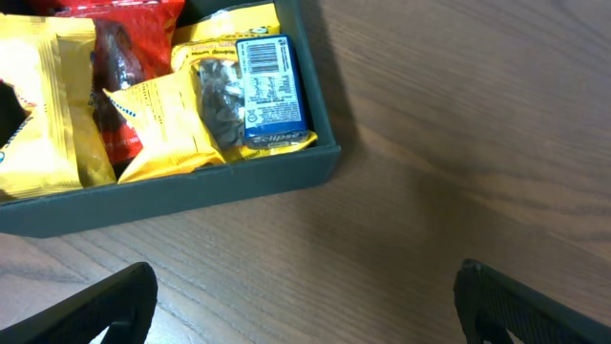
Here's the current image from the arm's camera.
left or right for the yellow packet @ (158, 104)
left
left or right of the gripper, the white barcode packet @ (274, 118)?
left
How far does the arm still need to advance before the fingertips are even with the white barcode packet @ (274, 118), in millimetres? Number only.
113
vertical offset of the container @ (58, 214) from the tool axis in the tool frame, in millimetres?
down by 22
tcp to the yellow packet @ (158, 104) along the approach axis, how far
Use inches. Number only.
4.1
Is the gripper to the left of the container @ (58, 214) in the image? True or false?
False
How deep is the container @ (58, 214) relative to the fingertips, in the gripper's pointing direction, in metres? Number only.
0.072
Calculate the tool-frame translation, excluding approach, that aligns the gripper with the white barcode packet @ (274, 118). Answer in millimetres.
left by 18; up by 21
